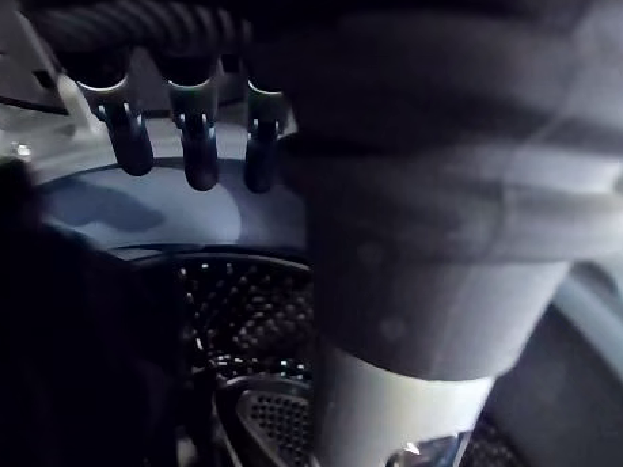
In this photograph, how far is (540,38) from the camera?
0.055m

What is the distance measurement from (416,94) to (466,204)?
0.016m

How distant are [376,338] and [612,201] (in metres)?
0.038

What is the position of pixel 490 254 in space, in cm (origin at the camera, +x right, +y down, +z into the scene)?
(2.4, 0.3, 5.7)

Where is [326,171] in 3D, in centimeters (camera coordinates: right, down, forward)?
(0.2, -0.9, 6.1)

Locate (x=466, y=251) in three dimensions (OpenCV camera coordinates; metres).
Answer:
(0.021, 0.003, 0.057)

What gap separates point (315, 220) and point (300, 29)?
28 millimetres

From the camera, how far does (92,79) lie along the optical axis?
0.375 feet

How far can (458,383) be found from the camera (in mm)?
69

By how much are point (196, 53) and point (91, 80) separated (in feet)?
0.176

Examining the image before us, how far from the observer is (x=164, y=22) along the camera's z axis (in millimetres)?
75

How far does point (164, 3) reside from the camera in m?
0.071

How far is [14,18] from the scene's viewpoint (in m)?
0.123

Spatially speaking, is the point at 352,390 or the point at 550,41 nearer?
the point at 550,41

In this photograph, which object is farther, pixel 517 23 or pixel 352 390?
pixel 352 390

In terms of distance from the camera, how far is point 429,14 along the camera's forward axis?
0.051 meters

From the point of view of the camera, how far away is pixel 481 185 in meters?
0.056

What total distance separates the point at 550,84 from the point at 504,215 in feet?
0.059

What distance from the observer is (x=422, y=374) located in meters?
0.068
